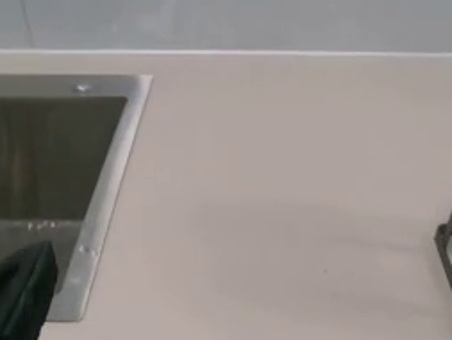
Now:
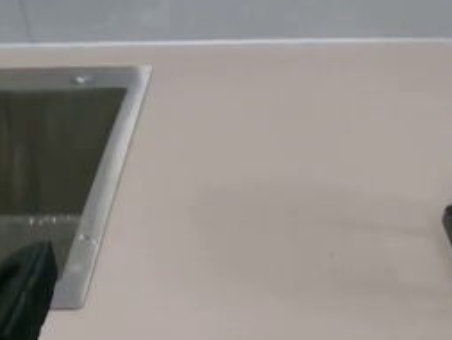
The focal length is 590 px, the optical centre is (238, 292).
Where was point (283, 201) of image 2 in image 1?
[279, 216]
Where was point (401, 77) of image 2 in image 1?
[397, 93]
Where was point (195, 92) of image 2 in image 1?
[194, 103]
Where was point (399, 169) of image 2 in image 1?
[393, 186]
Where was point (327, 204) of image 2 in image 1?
[322, 221]
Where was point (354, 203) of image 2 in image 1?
[349, 220]
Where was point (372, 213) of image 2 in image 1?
[366, 231]
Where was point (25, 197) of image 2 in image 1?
[24, 202]
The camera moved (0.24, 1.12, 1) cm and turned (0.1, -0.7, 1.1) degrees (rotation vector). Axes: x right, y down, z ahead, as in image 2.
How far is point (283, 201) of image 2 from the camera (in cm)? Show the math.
Same point in image 1: (279, 216)
Lens distortion: small
With the camera's turn undone = (279, 216) rotated by (-0.1, 0.7, -1.1) degrees = (285, 216)
Disparity in y = 216 - 201 = 15 px
Pixels from centre = 216 - 292 = -76 px
Depth = (focal length * move down - pixels from centre * move ahead) / disparity = (590 * 1.12 - (-76) * 1) / 15 = (660.8 - (-76)) / 15 = 736.8 / 15 = 49.1 cm
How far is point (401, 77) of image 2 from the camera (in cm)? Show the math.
Same point in image 1: (397, 93)
Lens distortion: small
With the camera's turn undone = (397, 93) rotated by (-0.1, 0.7, -1.1) degrees = (401, 90)
Disparity in y = 90 - 77 = 13 px
Pixels from centre = 90 - 292 = -202 px
Depth = (focal length * move down - pixels from centre * move ahead) / disparity = (590 * 1.12 - (-202) * 1) / 13 = (660.8 - (-202)) / 13 = 862.8 / 13 = 66.4 cm
